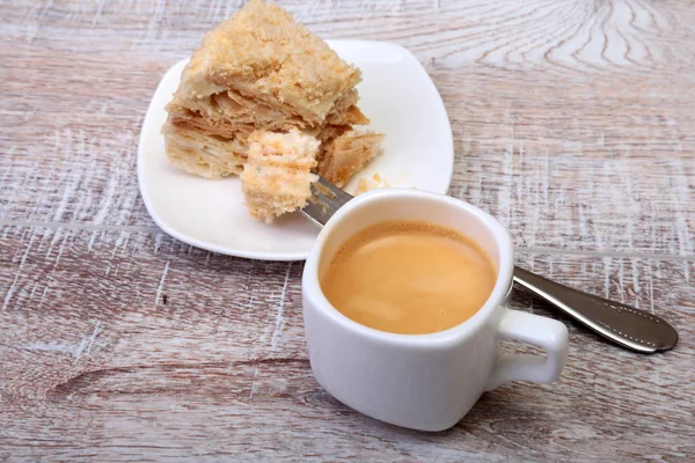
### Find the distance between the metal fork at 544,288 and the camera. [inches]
~19.7 in

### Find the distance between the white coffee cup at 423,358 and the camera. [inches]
~16.6 in

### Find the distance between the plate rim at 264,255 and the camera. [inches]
~20.4 in

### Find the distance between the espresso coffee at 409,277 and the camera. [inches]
~17.9 in

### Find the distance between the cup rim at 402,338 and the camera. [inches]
~16.5 in

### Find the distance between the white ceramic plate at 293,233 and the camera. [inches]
~21.1 in

